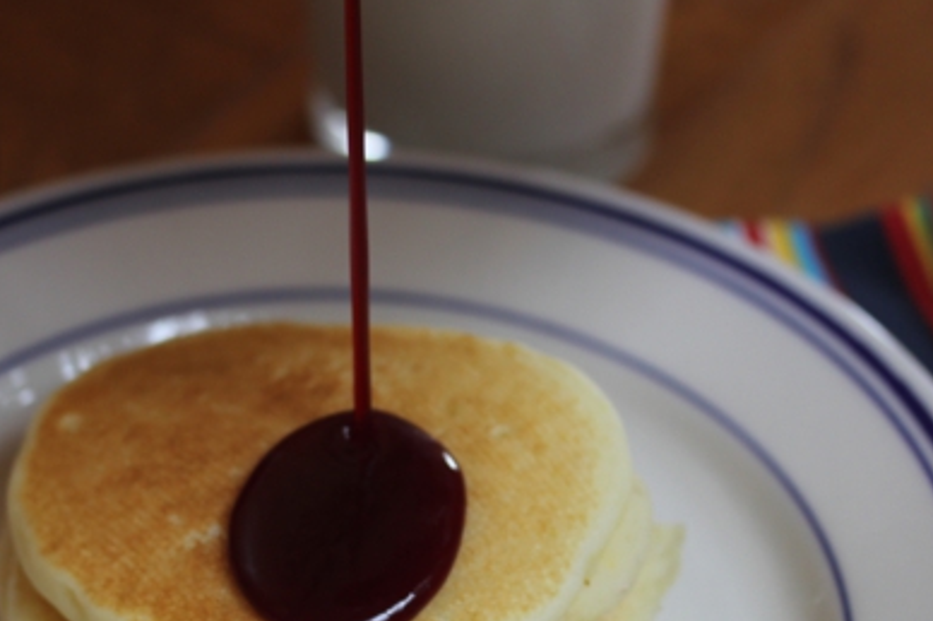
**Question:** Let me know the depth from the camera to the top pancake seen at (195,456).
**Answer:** Roughly 43.5 cm from the viewpoint.

